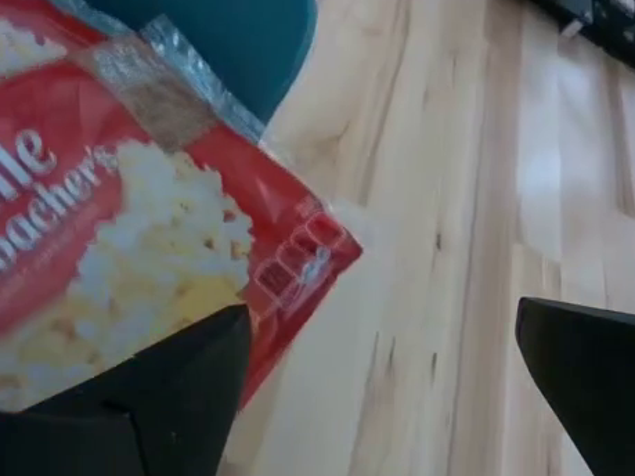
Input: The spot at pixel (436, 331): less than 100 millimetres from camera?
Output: nope
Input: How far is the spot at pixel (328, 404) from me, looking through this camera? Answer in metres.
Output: 0.218
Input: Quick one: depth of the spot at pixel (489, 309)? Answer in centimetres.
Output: 28.1
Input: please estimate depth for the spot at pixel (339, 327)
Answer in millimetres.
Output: 239
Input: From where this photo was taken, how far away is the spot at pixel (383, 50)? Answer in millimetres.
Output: 366
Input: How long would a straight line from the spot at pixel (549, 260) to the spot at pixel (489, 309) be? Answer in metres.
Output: 0.080
